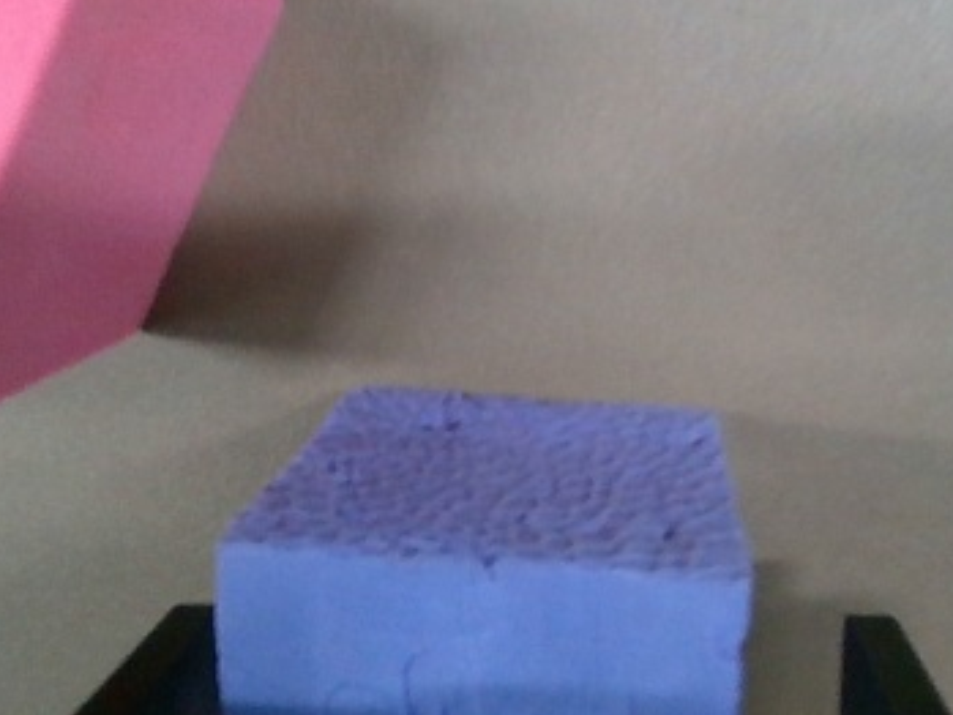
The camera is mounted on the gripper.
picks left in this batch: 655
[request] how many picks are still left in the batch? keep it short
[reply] 655 picks left
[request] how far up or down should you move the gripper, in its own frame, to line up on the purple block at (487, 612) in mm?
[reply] up by 30
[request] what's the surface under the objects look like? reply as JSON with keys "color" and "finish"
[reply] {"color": "greyish tan", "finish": "plain"}
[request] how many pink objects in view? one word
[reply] One
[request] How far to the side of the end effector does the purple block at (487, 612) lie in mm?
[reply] left by 2
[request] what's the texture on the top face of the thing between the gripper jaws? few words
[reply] rough, bumpy and pitted
